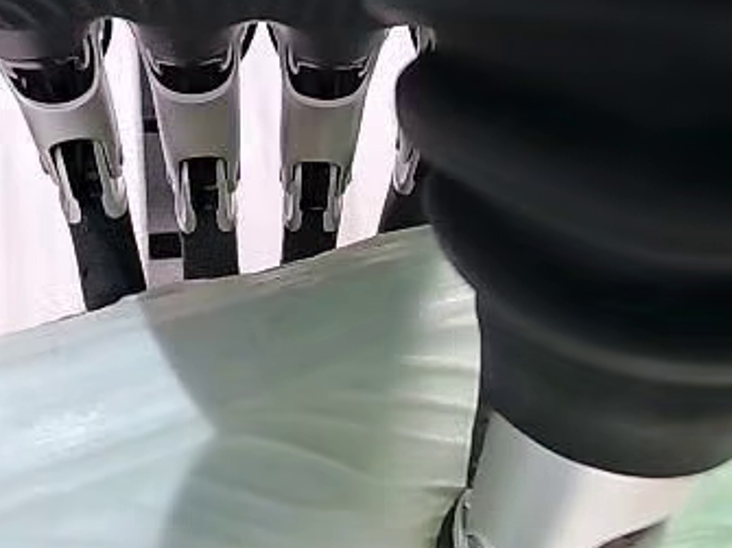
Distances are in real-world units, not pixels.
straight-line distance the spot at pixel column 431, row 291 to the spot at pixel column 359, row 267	0.5 inches
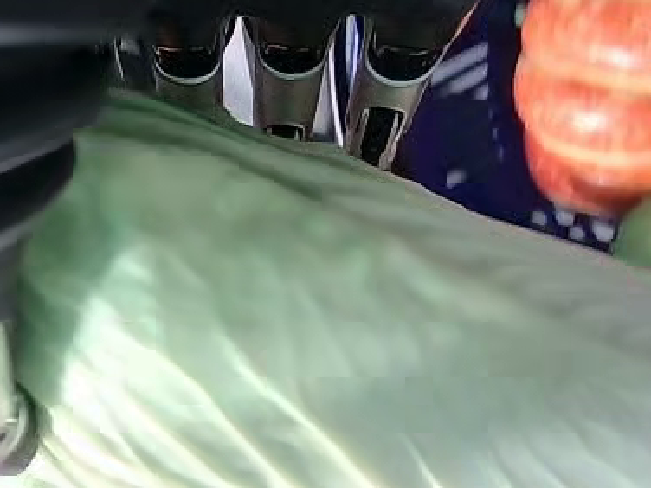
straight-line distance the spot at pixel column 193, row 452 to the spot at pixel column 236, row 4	2.7 inches
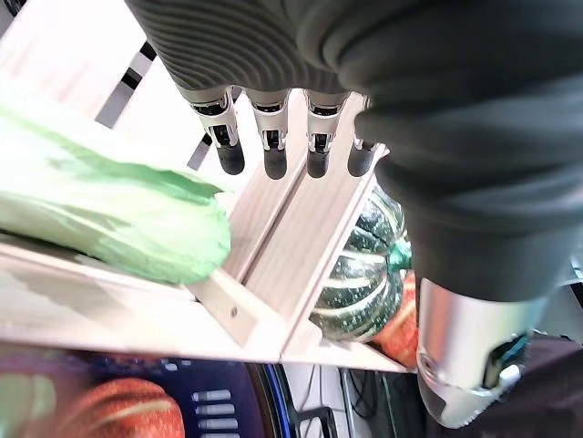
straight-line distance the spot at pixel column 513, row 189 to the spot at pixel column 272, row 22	2.2 inches
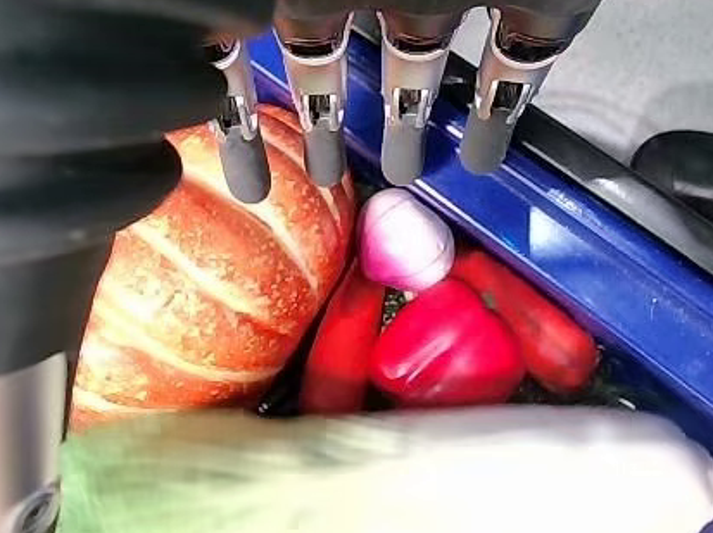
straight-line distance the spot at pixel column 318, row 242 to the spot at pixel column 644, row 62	16.3 inches
